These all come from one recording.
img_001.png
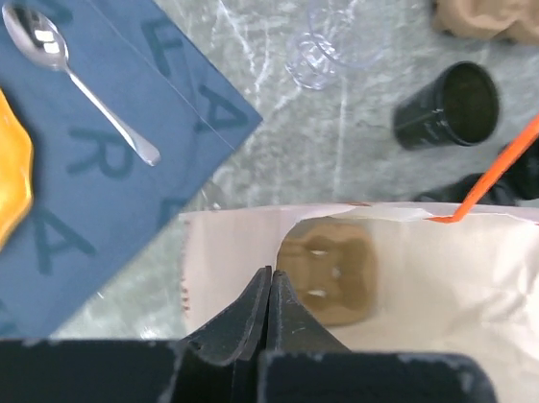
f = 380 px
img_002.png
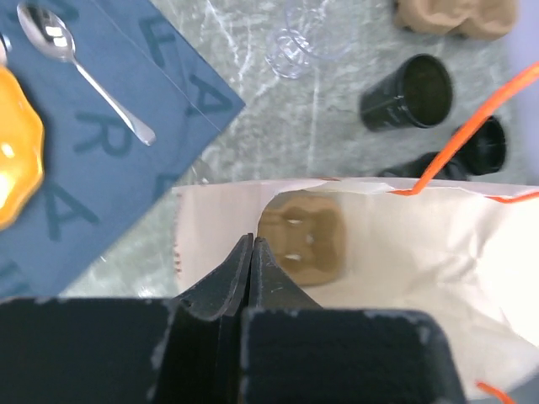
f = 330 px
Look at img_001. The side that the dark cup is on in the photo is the right.
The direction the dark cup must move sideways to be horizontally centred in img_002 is left.
